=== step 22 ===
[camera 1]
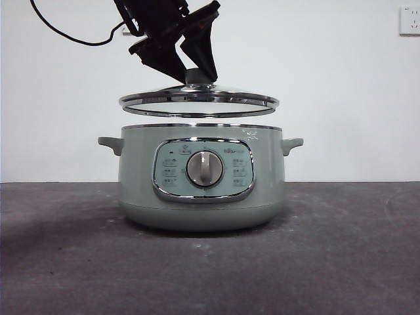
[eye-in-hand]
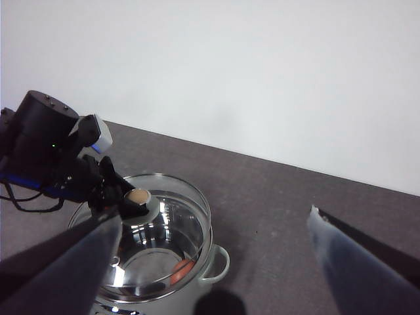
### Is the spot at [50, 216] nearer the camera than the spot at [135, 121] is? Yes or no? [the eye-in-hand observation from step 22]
yes

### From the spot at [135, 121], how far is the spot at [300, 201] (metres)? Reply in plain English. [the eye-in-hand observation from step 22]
I'd say 0.627 m.

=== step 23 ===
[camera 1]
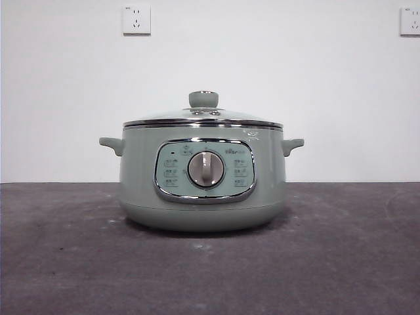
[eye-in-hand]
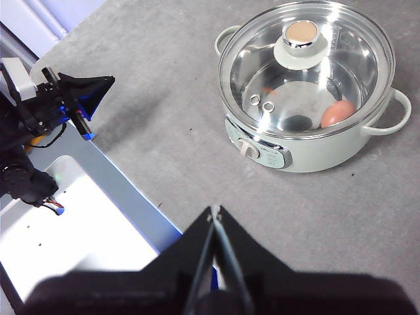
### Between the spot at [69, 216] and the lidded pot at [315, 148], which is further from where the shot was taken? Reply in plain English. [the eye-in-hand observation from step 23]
Farther: the spot at [69, 216]

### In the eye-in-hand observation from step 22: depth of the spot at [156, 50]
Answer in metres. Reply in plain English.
About 0.869 m.

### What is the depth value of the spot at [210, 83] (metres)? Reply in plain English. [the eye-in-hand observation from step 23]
Estimated at 0.619 m.

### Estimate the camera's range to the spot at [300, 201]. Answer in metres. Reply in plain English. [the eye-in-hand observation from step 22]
It's roughly 0.781 m from the lens.

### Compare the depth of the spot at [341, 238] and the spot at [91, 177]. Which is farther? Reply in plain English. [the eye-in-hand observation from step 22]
Looks like the spot at [91, 177].

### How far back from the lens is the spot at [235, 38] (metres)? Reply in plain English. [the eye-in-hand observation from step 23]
About 0.477 m.

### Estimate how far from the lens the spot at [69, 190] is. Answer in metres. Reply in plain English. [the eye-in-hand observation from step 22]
About 0.392 m.

